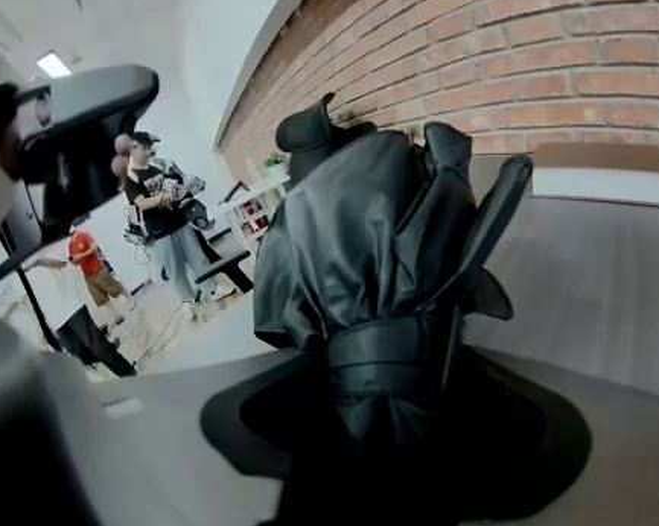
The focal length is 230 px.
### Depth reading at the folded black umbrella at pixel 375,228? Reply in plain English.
Relative to the camera, the folded black umbrella at pixel 375,228 sits at a depth of 8.8 centimeters.

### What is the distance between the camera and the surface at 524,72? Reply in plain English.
The camera is separated from the surface at 524,72 by 24.1 centimeters.

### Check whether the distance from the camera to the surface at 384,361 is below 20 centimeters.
yes

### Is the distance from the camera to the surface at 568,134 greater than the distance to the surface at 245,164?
no

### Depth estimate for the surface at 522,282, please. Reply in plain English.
The scene depth at the surface at 522,282 is 16.2 centimeters.

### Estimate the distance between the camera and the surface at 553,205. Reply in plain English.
The camera is separated from the surface at 553,205 by 19.8 centimeters.

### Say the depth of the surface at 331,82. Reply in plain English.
Seen from the camera, the surface at 331,82 lies at a depth of 71.3 centimeters.

